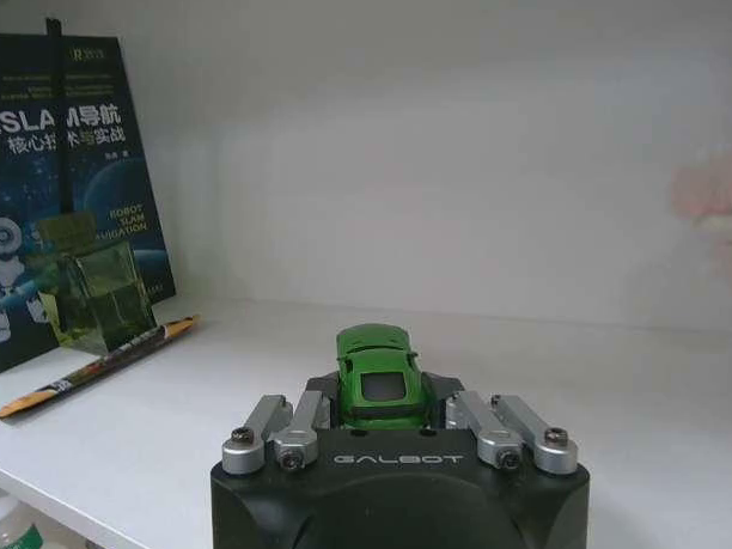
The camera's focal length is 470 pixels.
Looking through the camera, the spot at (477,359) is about twenty-nine centimetres away.
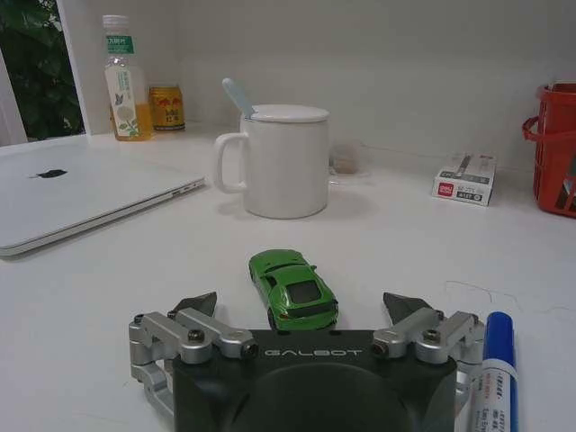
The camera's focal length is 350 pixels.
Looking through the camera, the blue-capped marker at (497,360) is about sixteen centimetres away.
